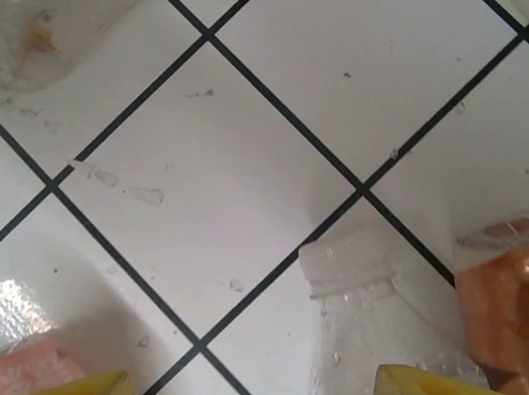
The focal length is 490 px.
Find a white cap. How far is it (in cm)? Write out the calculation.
Location: (338, 263)
Endpoints: (303, 271), (387, 250)
Size in the image = √((387 - 303)² + (271 - 250)²) = 87 px
Actual size ≈ 3.8 cm
Distance from the camera = focal length · actual size / size in the image = 490 · 3.8 / 87 = 21.4 cm
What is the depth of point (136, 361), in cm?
21.8
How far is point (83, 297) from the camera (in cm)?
22.0
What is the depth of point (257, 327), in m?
0.21
